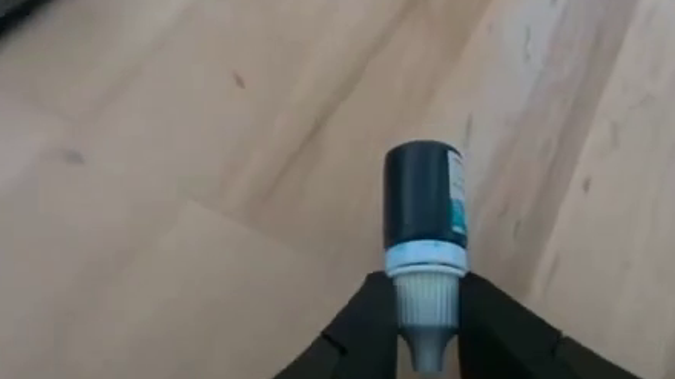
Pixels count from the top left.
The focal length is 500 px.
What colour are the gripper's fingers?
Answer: Black.
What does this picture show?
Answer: A small dark bottle with a pale ribbed cap is held upside down between black gripper fingers above a light wooden surface.
Give me the depth of pixel (531, 243). (Unit: inches)
Answer: 4.8 inches
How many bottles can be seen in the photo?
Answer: There is one bottle.
camera to the point at (422, 214) longer than camera to pixel (187, 48)?
Answer: no
